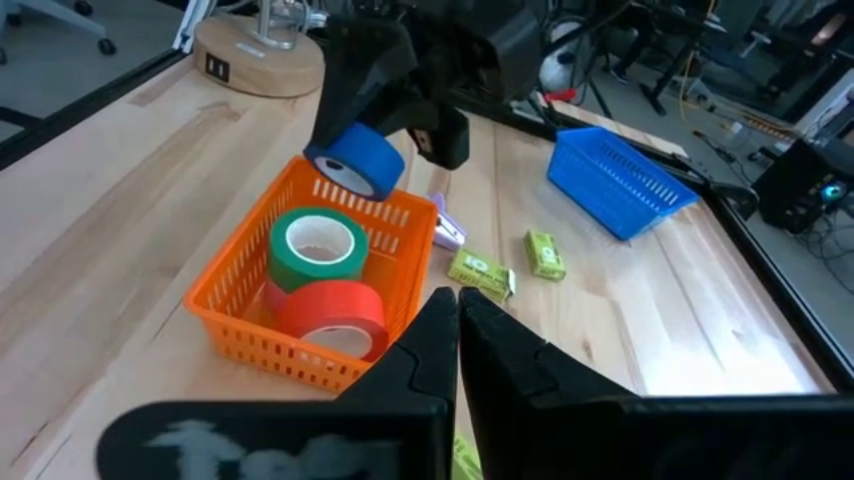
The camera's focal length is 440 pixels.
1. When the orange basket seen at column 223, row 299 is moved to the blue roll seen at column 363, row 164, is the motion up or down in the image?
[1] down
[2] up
2
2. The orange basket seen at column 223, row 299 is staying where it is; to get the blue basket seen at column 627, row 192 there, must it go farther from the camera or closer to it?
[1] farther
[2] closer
2
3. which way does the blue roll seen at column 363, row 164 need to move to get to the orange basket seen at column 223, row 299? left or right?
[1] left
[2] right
1
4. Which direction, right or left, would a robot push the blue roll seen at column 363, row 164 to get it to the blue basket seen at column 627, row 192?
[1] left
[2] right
2
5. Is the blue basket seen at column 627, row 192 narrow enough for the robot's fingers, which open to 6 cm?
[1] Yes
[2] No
2
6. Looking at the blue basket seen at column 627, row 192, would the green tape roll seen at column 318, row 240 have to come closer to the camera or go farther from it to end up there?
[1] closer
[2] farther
2
